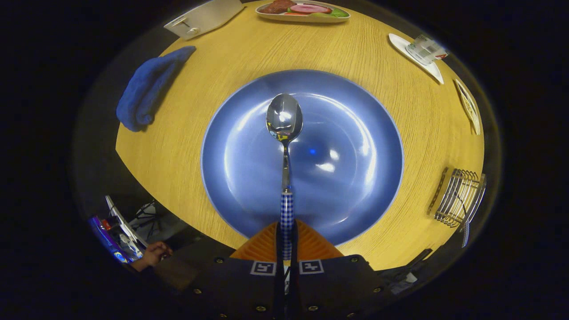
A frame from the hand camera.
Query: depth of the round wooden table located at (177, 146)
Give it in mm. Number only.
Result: 165
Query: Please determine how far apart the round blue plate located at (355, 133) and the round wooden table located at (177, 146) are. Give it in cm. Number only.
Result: 23.3
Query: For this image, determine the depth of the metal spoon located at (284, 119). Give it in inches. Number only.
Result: 5.1
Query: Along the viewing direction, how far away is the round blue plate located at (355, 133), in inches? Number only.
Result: 5.4
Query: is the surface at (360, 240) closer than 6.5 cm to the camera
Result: No
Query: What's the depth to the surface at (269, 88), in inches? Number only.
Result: 4.9
